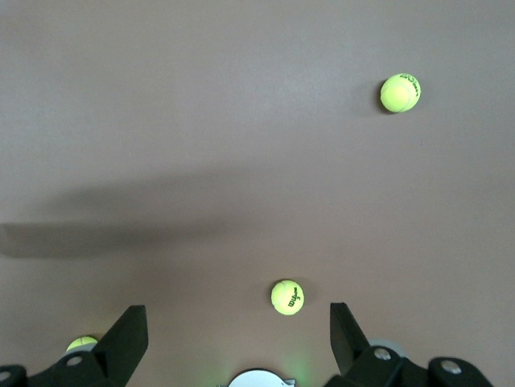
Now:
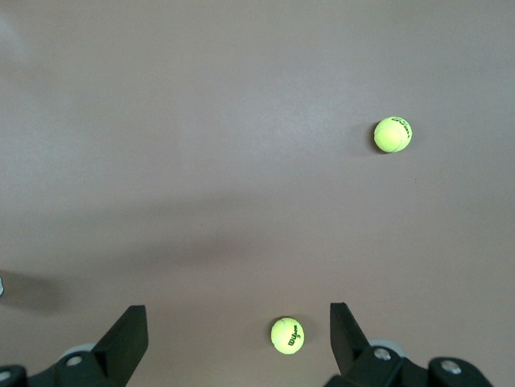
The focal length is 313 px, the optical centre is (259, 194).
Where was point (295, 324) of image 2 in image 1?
[295, 286]
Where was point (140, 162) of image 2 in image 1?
[136, 122]
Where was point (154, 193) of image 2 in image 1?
[152, 155]
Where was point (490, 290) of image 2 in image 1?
[490, 254]
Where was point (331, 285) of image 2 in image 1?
[332, 248]
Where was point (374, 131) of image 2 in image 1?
[381, 90]
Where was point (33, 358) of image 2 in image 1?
[39, 318]
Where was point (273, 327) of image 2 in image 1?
[273, 289]
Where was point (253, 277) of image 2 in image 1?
[253, 241]
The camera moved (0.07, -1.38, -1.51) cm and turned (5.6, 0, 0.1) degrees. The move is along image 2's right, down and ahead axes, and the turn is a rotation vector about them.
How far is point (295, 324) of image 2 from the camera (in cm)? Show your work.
Same point in image 1: (295, 286)
Lens distortion: small
Without the rotation = (295, 286) rotated by (-5.6, 0, -0.1) degrees = (296, 320)
Shift in y = 320 − 324 = -4 px, too small to triangulate
Depth ≈ 63.8 cm
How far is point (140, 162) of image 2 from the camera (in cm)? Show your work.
Same point in image 1: (136, 122)
Lens distortion: small
Without the rotation = (136, 122) rotated by (-5.6, 0, -0.1) degrees = (138, 154)
Shift in y = 154 − 162 = -8 px, too small to triangulate
Depth ≈ 62.8 cm
